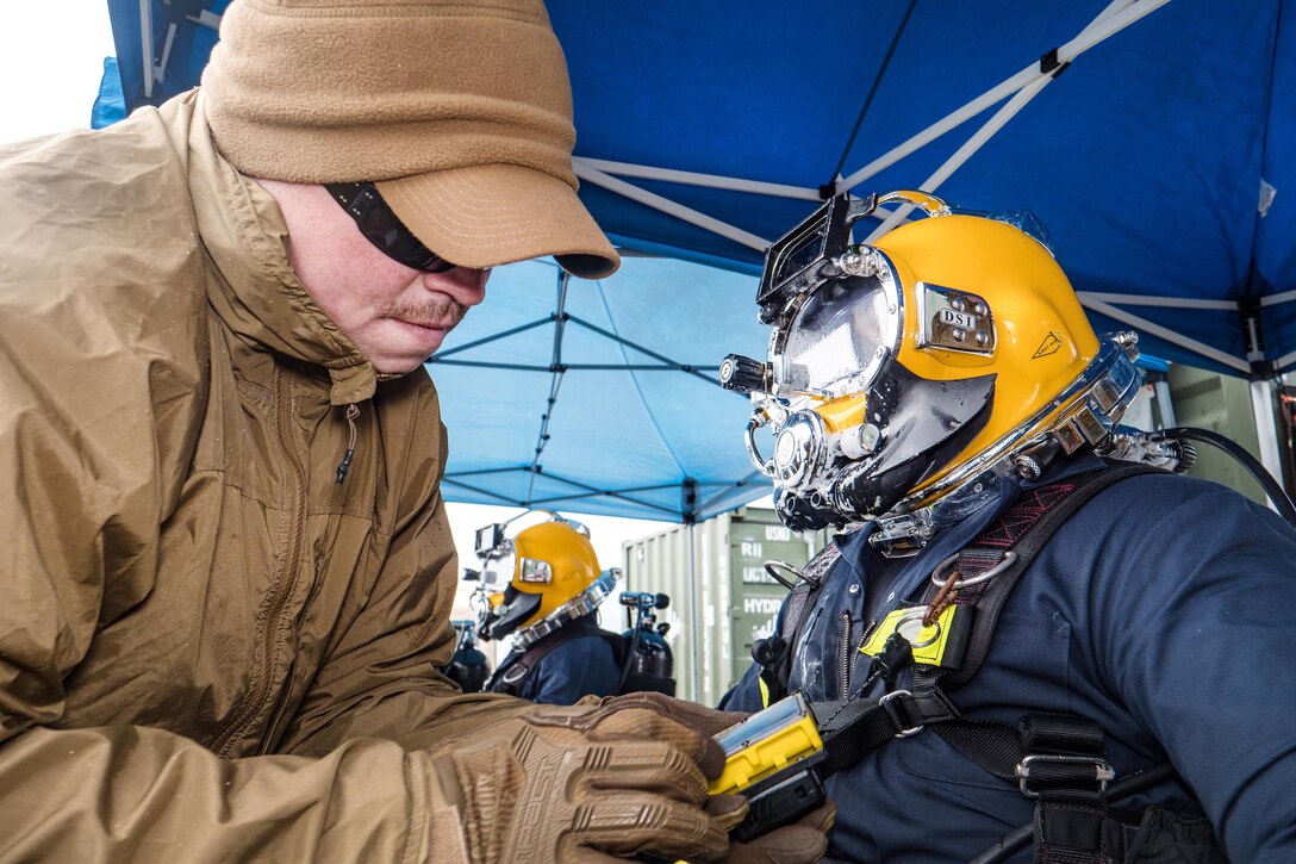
Input: I need to know if the yellow helmet shell seen at 1014,311 is closer than 500mm to the camera.
Output: no
Input: how far is it the yellow dive helmet seen at 918,360 to the black sunglasses seen at 385,228
Report lengths in millimeters. Just the number.
Output: 507
Input: Would you say the metal d-ring seen at 973,579 lies more than 2000mm from where the camera is?
Output: no
Input: The harness buckle seen at 1063,772 and the yellow dive helmet seen at 918,360: which one is nearer to the camera?
Output: harness buckle
Input: Which of pixel 325,105 and pixel 1103,616 is at the greater distance from the camera?
Output: pixel 1103,616
Input: camera to the black sunglasses distance pls
Report lengths in millimeters. Just the number.
Output: 819
